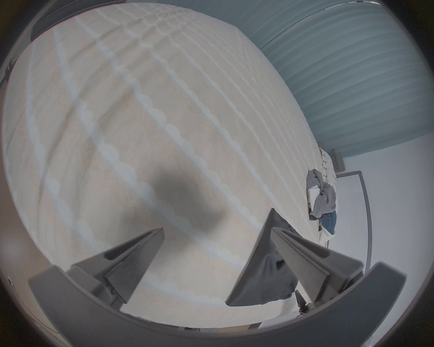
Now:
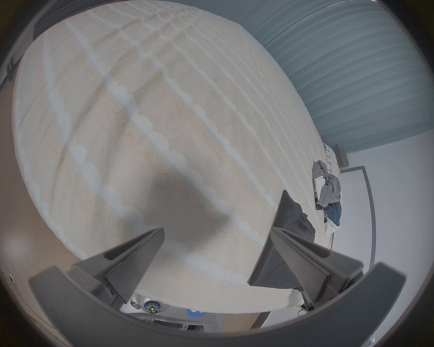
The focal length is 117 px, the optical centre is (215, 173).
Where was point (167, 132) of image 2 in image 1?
[134, 161]
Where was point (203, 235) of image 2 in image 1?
[176, 265]
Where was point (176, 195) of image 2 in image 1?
[145, 228]
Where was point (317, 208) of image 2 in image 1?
[311, 218]
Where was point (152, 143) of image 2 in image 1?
[119, 175]
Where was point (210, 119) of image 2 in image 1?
[186, 140]
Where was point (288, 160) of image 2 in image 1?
[279, 174]
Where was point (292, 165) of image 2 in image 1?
[284, 178]
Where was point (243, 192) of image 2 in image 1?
[222, 218]
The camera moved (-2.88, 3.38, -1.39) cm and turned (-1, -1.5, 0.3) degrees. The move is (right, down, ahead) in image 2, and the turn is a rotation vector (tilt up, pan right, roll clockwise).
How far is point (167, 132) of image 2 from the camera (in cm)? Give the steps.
Same point in image 1: (134, 161)
Lens distortion: too large to triangulate
Estimated depth ≈ 12.9 cm
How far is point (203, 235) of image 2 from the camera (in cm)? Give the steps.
Same point in image 1: (176, 265)
Lens distortion: too large to triangulate
Estimated depth ≈ 13.2 cm
